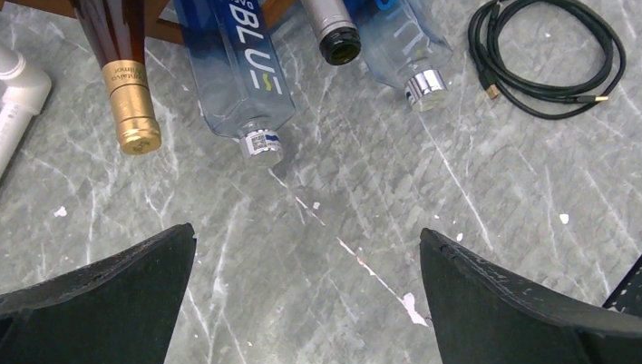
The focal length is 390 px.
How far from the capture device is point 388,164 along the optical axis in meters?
0.403

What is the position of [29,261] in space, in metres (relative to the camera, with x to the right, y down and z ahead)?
(-0.286, 0.078, 0.378)

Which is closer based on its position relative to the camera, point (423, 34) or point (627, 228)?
point (423, 34)

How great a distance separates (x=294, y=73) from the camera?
0.441m

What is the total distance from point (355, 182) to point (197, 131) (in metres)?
0.177

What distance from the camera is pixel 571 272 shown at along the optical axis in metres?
0.364

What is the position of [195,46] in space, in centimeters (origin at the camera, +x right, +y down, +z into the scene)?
(-11.4, -12.3, 35.8)

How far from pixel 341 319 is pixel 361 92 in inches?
9.39

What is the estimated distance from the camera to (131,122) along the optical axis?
267mm

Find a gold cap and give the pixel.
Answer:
(123,71)

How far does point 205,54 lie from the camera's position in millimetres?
345

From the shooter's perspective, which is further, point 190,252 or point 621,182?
point 621,182

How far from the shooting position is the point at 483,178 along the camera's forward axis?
0.396 metres

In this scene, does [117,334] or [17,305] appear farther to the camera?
[117,334]

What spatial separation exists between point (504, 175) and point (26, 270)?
48.3 centimetres

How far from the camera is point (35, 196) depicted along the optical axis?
0.400m

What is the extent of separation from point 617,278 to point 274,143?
13.44 inches

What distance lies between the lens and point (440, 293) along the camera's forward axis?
122 millimetres
